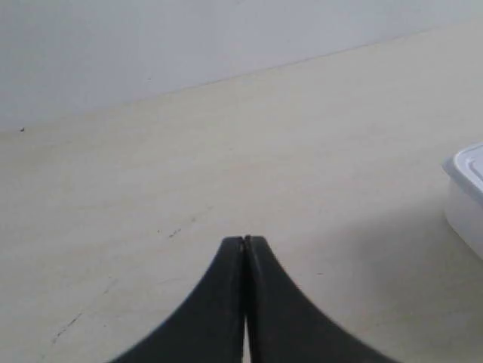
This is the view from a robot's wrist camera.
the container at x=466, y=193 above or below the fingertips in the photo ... above
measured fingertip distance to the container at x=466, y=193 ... 239 mm
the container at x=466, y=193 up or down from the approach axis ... down
